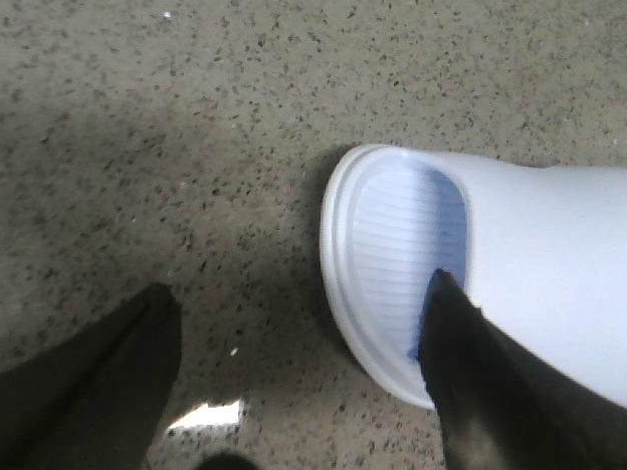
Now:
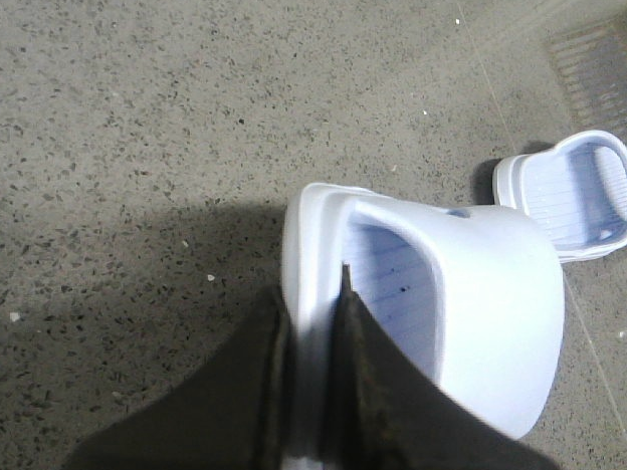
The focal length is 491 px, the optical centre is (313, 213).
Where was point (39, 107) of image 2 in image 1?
[485, 107]
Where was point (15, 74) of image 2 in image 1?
[474, 78]
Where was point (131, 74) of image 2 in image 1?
[545, 88]
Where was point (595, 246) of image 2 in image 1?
out of view
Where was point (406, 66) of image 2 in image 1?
out of view
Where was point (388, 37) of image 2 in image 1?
out of view
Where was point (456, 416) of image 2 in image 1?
on the gripper
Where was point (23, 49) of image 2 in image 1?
[481, 58]
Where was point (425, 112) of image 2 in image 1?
out of view
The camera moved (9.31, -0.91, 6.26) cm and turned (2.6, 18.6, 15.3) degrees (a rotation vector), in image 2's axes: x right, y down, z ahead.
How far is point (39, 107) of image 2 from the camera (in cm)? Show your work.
Match in image 1: (485, 107)
Lens distortion: small
Without the rotation = (485, 107) rotated by (-2.6, -18.6, -15.3) degrees = (291, 116)
Shift in x = 291 - 39 = 252 px
Pixels from centre = 291 - 313 = -22 px
Depth = (focal length · move right - pixels from centre · move ahead) / shift = (491 · 9.31 - (-22) · 6.26) / 252 = (4571.21 - (-137.72)) / 252 = 4708.93 / 252 = 18.7 cm
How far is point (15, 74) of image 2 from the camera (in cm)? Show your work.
Match in image 1: (474, 78)
Lens distortion: small
Without the rotation = (474, 78) rotated by (-2.6, -18.6, -15.3) degrees = (274, 91)
Shift in x = 274 - 15 = 259 px
Pixels from centre = 274 - 313 = -39 px
Depth = (focal length · move right - pixels from centre · move ahead) / shift = (491 · 9.31 - (-39) · 6.26) / 259 = (4571.21 - (-244.14)) / 259 = 4815.35 / 259 = 18.6 cm
